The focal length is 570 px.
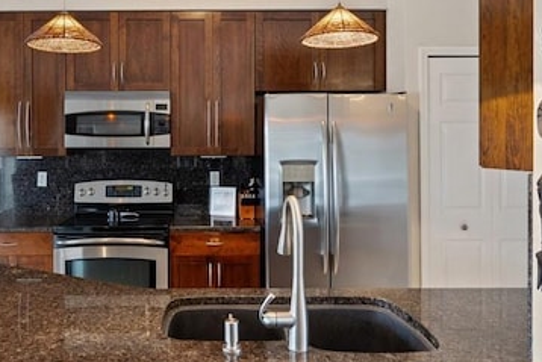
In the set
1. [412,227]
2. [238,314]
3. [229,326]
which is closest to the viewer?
[229,326]

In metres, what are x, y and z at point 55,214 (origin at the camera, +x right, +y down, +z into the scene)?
(-1.59, 0.25, 4.04)

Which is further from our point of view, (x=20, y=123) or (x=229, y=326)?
(x=20, y=123)

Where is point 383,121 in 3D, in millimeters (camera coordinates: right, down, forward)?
(667, -359, 3501)

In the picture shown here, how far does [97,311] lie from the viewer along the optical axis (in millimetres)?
1630

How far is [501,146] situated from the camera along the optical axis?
147cm

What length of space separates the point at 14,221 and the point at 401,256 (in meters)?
2.51

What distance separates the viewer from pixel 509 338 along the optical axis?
1.53 metres

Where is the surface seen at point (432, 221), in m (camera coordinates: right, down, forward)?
(0.98, 0.25, 3.67)

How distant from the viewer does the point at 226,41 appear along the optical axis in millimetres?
3889

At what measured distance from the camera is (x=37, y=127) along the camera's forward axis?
375 cm

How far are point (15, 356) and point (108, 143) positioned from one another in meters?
2.62

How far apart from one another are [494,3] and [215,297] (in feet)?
3.82

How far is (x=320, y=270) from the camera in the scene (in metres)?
3.52

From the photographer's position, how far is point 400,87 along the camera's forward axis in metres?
3.81

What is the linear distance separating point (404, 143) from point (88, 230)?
201 centimetres

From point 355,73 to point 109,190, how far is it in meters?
1.95

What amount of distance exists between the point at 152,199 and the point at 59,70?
1.13 metres

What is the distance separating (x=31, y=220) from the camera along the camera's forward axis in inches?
147

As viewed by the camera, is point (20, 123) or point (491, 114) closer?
point (491, 114)

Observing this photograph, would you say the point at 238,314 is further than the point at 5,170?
No

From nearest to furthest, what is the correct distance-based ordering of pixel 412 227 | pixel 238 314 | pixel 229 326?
pixel 229 326 → pixel 238 314 → pixel 412 227

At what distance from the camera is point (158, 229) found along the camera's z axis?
3528mm
